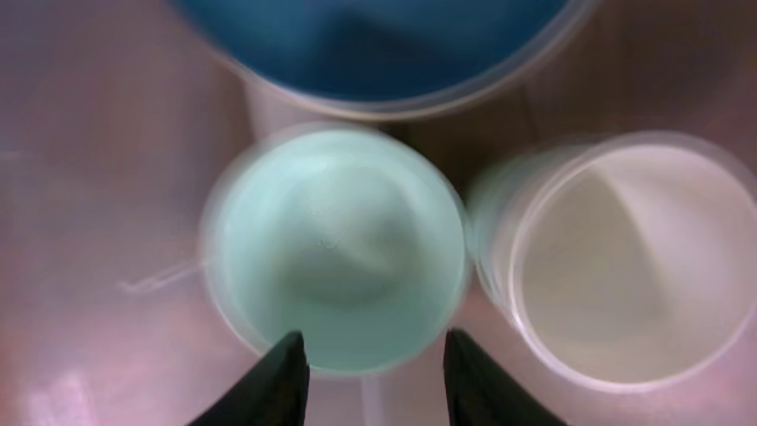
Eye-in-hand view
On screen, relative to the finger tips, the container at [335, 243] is higher.
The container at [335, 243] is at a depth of 23 cm.
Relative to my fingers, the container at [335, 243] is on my left.
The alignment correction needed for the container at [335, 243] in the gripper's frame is 3 cm left and 5 cm down.
